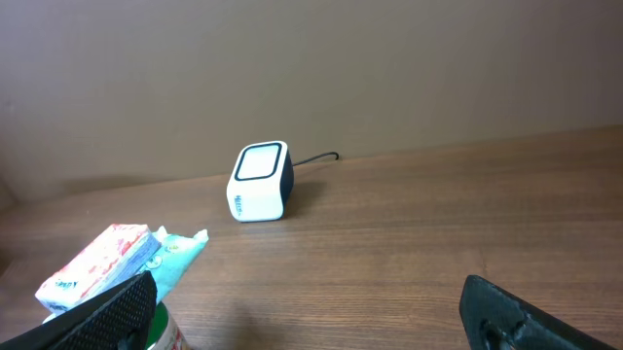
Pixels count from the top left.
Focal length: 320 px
Query: I'm wondering how far the spot at [392, 39] is from the spot at [130, 19]. Use m.
Result: 0.478 metres.
Query: Nearer to camera: the spot at [116, 103], or the spot at [130, 19]?
Result: The spot at [130, 19].
Query: Give the 3D distance separating the spot at [158, 248] and the spot at [468, 43]. Use m.
Result: 0.519 metres.
Query: Can you tell how far the spot at [468, 43] is from the camera? Use m.
Result: 0.494 metres.
